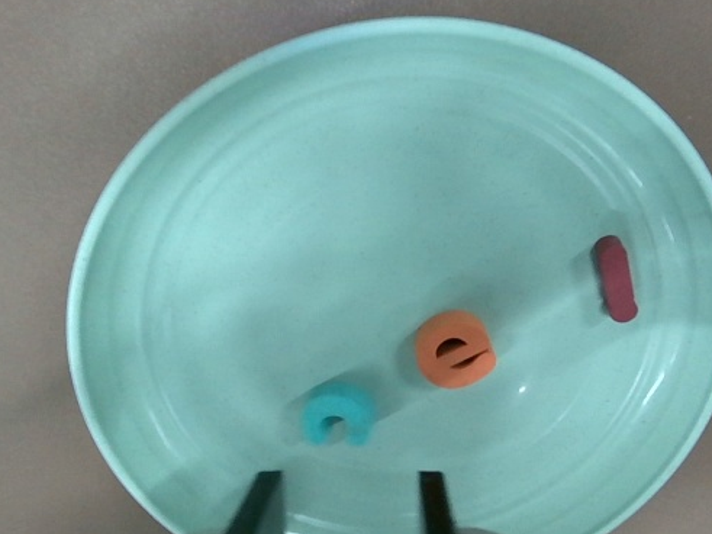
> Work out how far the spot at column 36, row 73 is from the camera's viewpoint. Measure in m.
approximately 0.156 m
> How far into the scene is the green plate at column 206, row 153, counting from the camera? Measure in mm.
approximately 148 mm
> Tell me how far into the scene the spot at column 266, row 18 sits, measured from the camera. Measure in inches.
approximately 6.0 in
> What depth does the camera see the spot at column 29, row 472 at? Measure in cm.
approximately 20.5 cm
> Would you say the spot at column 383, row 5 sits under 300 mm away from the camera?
yes
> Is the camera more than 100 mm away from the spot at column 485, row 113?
yes
